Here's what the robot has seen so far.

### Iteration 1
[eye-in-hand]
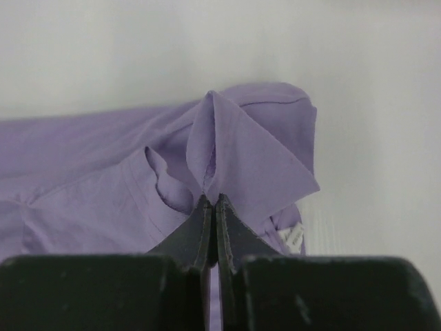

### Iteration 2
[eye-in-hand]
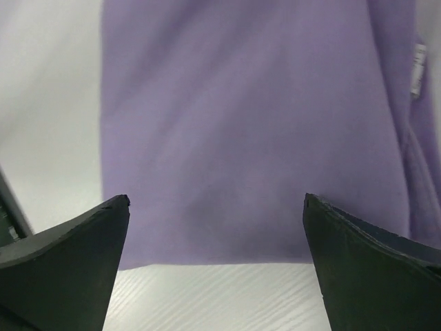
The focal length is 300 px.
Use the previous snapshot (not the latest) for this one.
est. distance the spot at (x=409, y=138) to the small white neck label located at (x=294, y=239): 15.5 cm.
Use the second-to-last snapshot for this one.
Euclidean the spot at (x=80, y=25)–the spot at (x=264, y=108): 19.3 cm.
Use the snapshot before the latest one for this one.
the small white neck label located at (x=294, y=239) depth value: 28.2 cm.
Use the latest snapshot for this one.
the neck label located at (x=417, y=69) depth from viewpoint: 16.2 cm.
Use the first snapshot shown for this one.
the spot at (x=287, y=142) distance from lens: 28.0 cm.
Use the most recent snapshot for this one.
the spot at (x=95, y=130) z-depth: 28.1 cm.
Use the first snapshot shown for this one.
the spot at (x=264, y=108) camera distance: 27.5 cm.
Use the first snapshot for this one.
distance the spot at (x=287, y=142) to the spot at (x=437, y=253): 19.0 cm.
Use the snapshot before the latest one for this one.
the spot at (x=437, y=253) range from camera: 29.6 cm.
